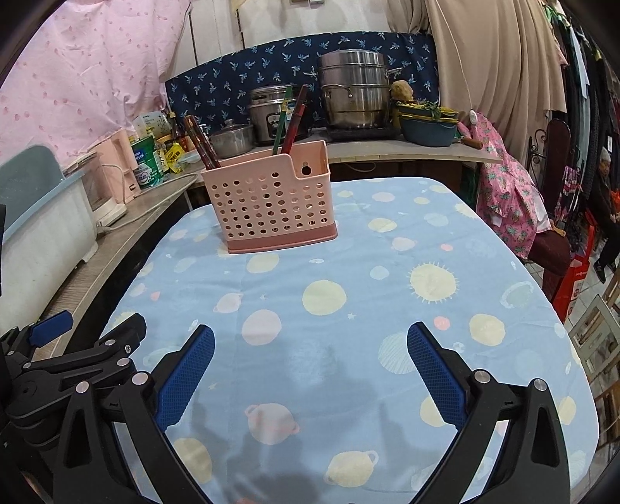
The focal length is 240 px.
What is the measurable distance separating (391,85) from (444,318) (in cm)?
100.0

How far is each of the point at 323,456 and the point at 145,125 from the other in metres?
1.334

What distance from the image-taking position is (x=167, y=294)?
1.080ft

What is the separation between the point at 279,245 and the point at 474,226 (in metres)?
0.341

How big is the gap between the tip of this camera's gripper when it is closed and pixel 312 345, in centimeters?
11.9

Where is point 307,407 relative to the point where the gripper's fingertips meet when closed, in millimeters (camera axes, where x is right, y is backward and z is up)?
(-5, -56, -94)

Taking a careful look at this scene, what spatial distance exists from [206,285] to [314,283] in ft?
0.535

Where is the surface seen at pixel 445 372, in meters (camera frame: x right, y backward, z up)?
(0.050, -0.072, -0.042)

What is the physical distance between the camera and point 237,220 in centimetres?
35.5

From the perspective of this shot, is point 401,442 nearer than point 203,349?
No

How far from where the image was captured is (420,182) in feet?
1.728

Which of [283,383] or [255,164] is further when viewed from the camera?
[255,164]

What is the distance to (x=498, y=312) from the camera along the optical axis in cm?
21.6

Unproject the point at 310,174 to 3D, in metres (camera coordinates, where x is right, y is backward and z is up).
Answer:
(-0.001, -0.373, 0.139)

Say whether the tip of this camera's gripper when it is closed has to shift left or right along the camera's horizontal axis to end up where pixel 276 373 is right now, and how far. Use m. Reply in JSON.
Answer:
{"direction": "left", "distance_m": 0.036}

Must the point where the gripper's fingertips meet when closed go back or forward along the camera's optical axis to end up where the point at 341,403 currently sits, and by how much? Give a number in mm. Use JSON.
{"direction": "forward", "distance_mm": 55}

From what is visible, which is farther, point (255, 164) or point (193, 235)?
point (193, 235)

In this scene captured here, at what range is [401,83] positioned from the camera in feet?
2.485

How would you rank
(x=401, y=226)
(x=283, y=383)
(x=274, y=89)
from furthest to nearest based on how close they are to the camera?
(x=274, y=89), (x=401, y=226), (x=283, y=383)

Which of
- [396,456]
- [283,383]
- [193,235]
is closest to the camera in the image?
[396,456]

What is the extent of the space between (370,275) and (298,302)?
0.098 m

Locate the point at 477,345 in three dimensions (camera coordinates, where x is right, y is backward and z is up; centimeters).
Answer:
(17.2, -19.4, -8.8)

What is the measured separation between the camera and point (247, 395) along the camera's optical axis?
200 mm

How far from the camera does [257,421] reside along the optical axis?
17.7 centimetres

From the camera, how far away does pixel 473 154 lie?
0.652 metres

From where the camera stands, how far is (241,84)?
94.1 centimetres

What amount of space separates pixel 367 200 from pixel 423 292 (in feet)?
0.847
